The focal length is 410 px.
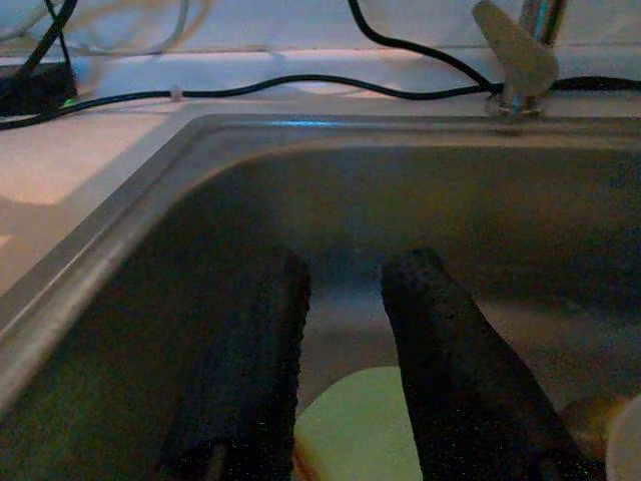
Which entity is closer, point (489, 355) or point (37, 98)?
point (489, 355)

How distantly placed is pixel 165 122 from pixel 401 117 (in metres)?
0.192

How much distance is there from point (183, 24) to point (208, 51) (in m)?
0.029

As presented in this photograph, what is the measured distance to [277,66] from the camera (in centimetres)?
35.7

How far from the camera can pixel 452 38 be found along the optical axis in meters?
0.330

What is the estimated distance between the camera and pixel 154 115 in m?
0.344

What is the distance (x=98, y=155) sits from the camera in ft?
0.944

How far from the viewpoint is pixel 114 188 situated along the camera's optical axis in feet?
0.819

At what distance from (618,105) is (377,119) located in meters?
0.187

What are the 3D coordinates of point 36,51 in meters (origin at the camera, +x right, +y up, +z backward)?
(-0.220, 0.140, -0.313)

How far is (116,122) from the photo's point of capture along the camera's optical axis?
33.5 cm

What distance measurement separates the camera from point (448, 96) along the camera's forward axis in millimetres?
337

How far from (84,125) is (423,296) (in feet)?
1.145

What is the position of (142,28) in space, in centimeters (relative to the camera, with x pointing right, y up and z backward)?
(-15.6, 18.0, -35.6)

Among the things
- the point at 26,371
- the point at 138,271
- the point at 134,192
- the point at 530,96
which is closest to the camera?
the point at 26,371

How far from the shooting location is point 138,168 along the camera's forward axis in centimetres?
27.1

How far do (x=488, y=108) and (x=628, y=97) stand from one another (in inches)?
4.45

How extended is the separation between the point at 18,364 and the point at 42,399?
1.6 cm

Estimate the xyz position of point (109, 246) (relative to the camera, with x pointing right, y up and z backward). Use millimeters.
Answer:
(-103, -7, -198)

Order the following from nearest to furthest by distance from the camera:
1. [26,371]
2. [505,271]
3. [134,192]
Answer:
[26,371] → [134,192] → [505,271]

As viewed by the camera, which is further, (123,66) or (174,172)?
(123,66)

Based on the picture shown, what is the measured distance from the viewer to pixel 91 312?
6.83 inches

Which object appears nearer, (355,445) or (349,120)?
(355,445)
